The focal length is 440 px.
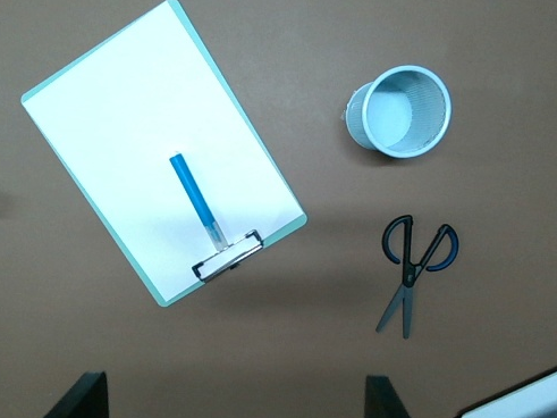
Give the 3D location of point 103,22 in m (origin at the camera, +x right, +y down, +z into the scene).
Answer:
(-0.204, -0.218, 0.514)

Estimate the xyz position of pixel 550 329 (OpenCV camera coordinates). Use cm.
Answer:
(36.6, 16.3, 58.6)

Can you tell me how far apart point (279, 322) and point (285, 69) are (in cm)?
31.6

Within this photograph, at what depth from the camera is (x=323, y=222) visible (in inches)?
21.86

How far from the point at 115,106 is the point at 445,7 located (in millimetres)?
407

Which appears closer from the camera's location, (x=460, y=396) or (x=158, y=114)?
(x=158, y=114)

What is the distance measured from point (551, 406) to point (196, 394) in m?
0.48

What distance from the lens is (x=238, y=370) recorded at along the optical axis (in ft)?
1.90

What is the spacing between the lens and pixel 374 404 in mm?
131

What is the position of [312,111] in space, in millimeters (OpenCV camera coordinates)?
(41, -117, 536)

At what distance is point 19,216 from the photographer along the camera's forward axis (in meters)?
0.54

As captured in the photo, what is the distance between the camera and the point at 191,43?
51.9 cm

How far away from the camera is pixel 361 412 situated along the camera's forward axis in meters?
0.59

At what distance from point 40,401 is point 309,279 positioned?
1.315 ft

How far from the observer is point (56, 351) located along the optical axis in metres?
0.57

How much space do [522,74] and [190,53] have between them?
400 millimetres

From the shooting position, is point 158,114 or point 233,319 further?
point 233,319

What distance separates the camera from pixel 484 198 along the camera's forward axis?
55.8 cm

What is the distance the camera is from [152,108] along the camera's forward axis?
0.53 m

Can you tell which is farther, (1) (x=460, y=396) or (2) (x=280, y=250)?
(1) (x=460, y=396)

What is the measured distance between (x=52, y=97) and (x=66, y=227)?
15.9 centimetres
